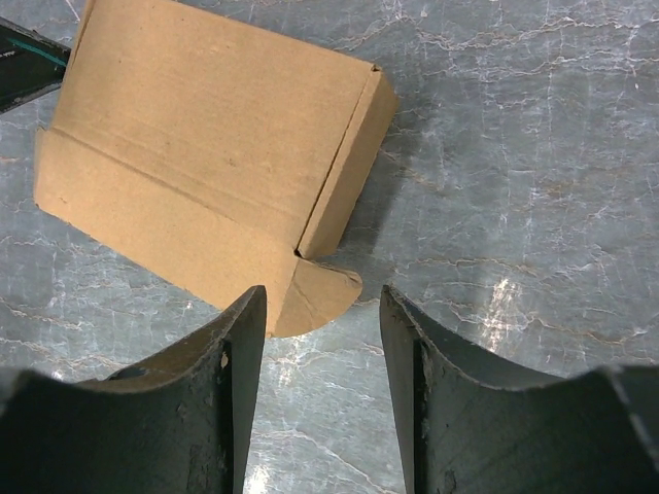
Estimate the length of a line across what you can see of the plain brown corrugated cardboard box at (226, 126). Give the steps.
Physical size ≈ 13.6 cm
Edge pixels: (177, 284), (257, 28)
Apparent size = √((257 − 177)² + (284 − 28)²) = 268 px
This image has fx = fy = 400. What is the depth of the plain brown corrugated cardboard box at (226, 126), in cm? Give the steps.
Distance = focal length × physical size / apparent size = 400 × 13.6 / 268 = 20.3 cm
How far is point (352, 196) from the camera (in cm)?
21.1
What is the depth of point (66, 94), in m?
0.231
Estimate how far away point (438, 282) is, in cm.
22.0
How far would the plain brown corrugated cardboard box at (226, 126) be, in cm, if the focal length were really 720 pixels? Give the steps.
Distance = focal length × physical size / apparent size = 720 × 13.6 / 268 = 36.5 cm
